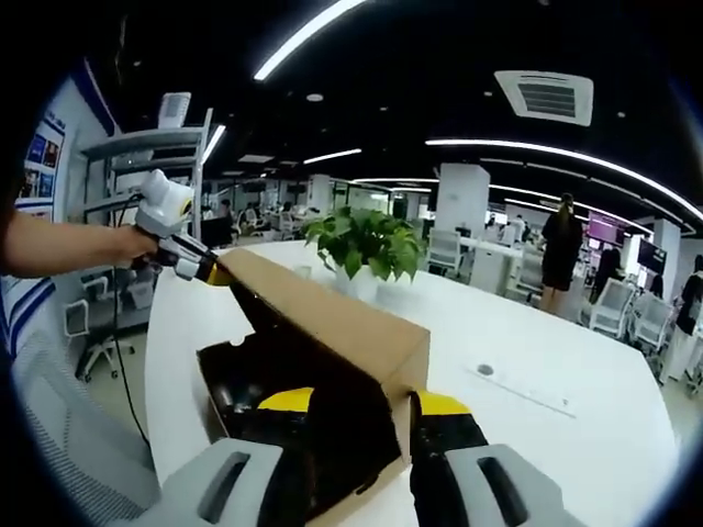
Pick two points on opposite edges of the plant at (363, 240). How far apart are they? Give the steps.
Physical span ≈ 16.4 cm
Edges: (362, 266), (365, 208)
Span in the image = √((365 − 362)² + (266 − 208)²) = 58 px
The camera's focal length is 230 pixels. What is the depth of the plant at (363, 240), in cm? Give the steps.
Depth = focal length × physical span ÷ span in the image = 230 × 16.4 ÷ 58 = 65.0 cm
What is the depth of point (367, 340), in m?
0.121
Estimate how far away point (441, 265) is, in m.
3.202
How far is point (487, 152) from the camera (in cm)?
397.2
